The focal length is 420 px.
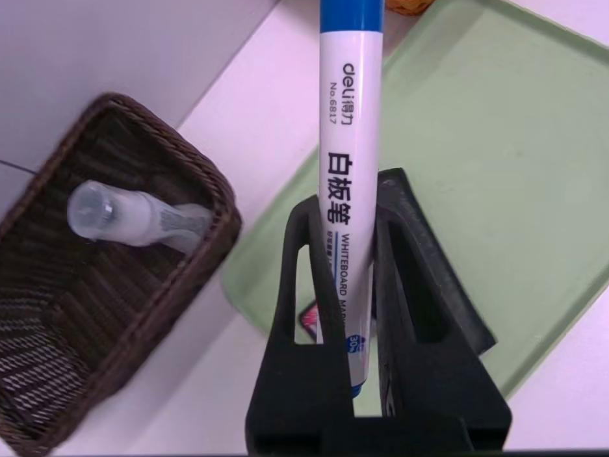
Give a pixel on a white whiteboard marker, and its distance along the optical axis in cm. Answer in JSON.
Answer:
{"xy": [350, 123], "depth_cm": 11.4}

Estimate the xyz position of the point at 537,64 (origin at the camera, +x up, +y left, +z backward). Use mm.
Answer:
(148, -209, -368)

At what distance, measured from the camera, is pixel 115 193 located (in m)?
0.300

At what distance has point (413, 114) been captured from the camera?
401 millimetres

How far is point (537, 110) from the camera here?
35.9 cm

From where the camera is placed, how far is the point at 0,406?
374mm

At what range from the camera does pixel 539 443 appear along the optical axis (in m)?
0.311

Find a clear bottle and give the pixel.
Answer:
(127, 215)

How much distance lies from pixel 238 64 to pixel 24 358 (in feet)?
1.287

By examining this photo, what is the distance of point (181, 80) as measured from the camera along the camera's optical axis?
0.461 m

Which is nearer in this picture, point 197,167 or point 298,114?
point 197,167

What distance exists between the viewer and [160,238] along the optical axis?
34.8 centimetres

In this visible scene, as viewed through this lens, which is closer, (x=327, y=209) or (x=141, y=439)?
(x=327, y=209)

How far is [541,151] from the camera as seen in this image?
0.351m

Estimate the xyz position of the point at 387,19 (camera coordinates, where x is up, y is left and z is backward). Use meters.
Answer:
(0.220, -0.087, -0.438)

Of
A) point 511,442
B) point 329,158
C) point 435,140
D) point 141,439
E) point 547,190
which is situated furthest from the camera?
point 141,439

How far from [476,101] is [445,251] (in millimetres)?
144

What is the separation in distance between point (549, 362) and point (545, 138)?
0.186 meters

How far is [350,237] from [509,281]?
0.269 metres
